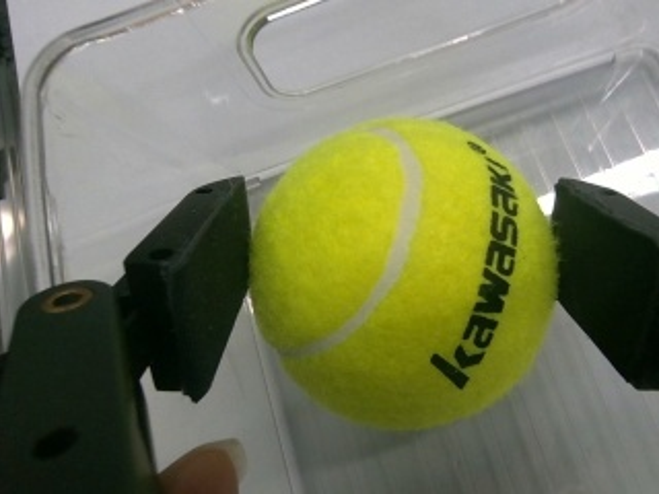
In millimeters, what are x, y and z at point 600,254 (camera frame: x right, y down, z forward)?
(54, 1, 85)

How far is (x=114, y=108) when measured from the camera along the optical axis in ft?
0.59

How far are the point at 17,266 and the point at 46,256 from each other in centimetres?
100.8

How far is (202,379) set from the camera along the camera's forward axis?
0.280 ft

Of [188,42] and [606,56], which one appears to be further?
[188,42]

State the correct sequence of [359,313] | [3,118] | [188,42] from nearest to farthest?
[359,313], [188,42], [3,118]

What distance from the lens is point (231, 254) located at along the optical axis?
0.10 meters

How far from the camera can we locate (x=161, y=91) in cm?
17.6

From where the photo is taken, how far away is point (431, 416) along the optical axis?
8.9 centimetres

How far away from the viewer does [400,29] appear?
0.510 ft

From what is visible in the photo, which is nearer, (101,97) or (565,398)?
(565,398)

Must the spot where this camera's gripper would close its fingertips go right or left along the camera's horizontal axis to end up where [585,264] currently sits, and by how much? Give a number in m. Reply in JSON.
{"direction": "right", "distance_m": 0.039}

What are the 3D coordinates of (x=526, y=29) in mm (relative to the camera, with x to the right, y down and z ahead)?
(67, -74, 145)

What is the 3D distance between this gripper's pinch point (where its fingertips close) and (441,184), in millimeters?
26

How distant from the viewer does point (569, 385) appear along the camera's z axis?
0.12 m

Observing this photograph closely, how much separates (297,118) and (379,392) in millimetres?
103

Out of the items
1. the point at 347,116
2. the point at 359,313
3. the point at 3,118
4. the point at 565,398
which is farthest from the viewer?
the point at 3,118

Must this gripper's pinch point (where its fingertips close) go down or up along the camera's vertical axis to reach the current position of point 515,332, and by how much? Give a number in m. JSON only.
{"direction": "down", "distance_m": 0.021}

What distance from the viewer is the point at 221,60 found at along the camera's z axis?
0.564 ft

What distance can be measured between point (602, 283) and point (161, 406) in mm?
130

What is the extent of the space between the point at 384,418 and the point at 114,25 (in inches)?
7.36

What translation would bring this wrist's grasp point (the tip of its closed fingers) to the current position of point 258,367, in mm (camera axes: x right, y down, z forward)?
(-36, 42, 34)

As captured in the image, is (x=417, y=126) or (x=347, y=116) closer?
(x=417, y=126)

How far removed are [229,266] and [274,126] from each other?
7.7 centimetres

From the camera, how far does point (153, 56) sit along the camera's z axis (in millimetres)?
181

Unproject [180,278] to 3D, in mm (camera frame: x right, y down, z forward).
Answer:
(-25, 5, 77)
